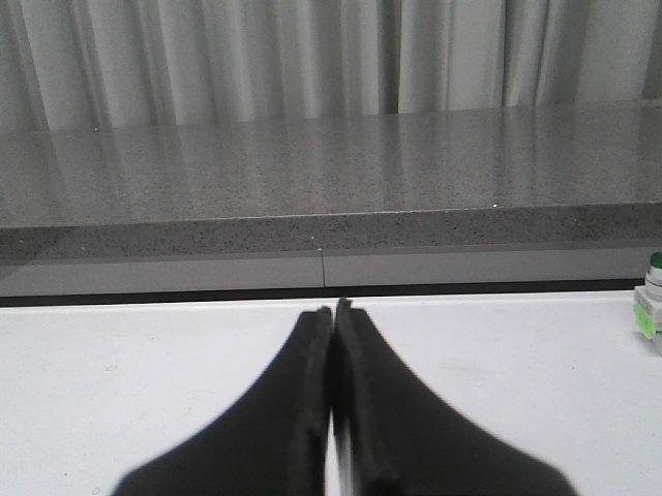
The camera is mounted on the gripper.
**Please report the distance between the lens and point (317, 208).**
About 53.2 cm

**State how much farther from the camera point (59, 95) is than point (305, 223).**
About 59.1 cm

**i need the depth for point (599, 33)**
About 103.2 cm

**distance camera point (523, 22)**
About 98.2 cm

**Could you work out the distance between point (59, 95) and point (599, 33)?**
About 113.6 cm

